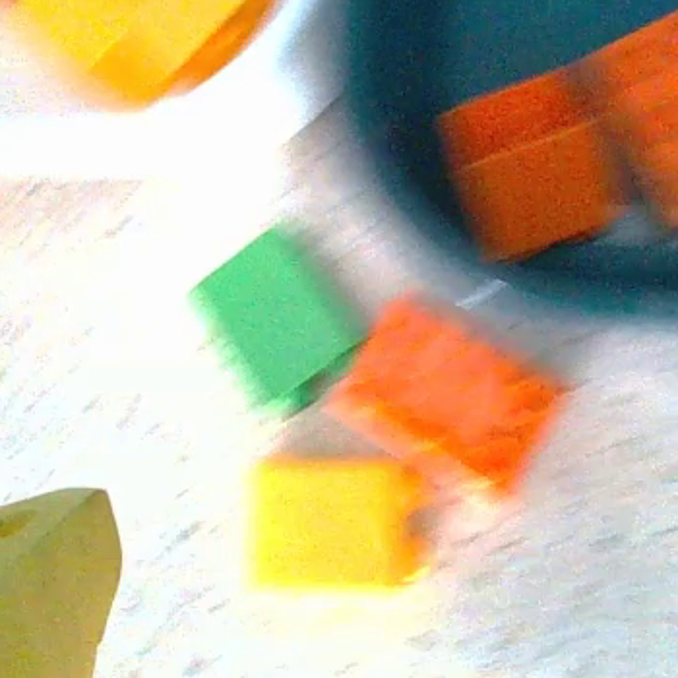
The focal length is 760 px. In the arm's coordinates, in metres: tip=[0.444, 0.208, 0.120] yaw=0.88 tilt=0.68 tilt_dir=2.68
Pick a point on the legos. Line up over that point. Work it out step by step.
Legos: at (448, 396)
Going straight down, the gripper lands at: (477, 464)
Error right in the image ≈ -0.006 m
Error up in the image ≈ 0.016 m
Image right, in the arm's axes = (cos(yaw), sin(yaw)) = (cos(0.88), sin(0.88)) = (0.637, 0.771)
Image up, in the arm's axes = (-sin(yaw), cos(yaw)) = (-0.771, 0.637)
Move = error right × image right + error up × image up = -0.006 × (0.637, 0.771) + 0.016 × (-0.771, 0.637) = (-0.016, 0.006) m
New position = tip + move = (0.444, 0.208) + (-0.016, 0.006) = (0.428, 0.214) m
Distance to move = √((-0.016)² + 0.006²) = 0.017 m
Lined up already (within 0.02 m)? 0.017 < 0.02, so yes
